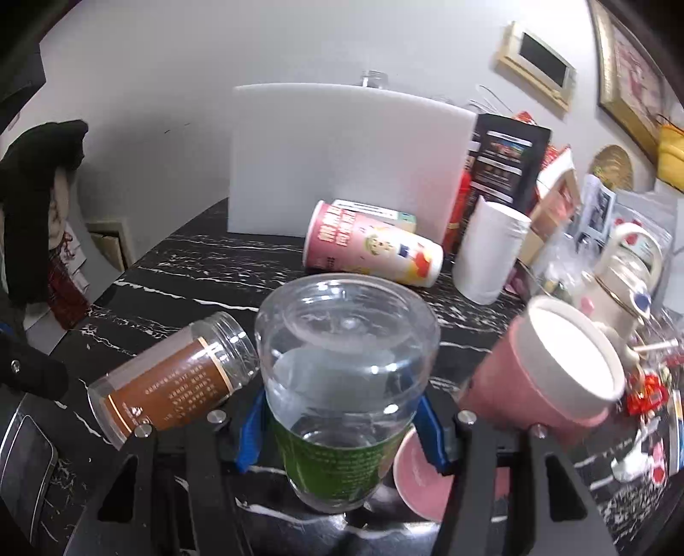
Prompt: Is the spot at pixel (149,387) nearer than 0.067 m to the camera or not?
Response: no

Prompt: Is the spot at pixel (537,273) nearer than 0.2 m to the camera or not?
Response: no

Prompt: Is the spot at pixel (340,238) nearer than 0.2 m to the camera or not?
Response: no

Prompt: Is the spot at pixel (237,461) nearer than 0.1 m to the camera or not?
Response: yes

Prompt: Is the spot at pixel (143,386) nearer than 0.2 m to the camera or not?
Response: yes

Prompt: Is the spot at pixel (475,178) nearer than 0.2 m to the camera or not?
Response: no

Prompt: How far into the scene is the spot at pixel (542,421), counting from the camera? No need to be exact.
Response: 0.06 m

